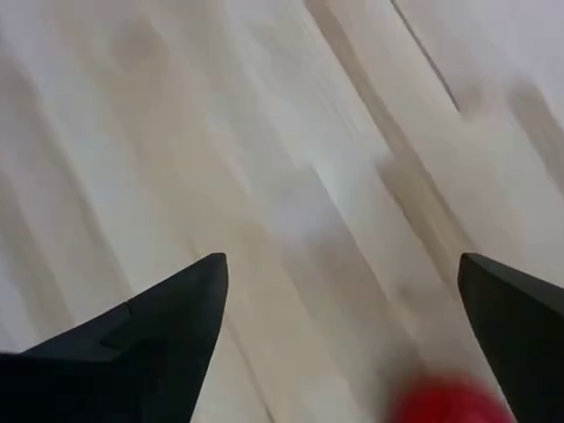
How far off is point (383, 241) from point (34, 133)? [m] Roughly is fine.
Around 0.24 m, point to point.
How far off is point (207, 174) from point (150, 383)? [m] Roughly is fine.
Around 0.18 m, point to point.
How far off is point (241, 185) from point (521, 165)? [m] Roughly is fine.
Around 0.16 m, point to point.
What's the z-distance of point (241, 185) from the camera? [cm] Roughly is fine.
Maybe 23 cm.
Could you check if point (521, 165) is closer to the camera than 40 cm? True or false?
True.
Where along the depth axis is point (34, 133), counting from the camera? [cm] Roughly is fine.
Estimated at 27 cm.
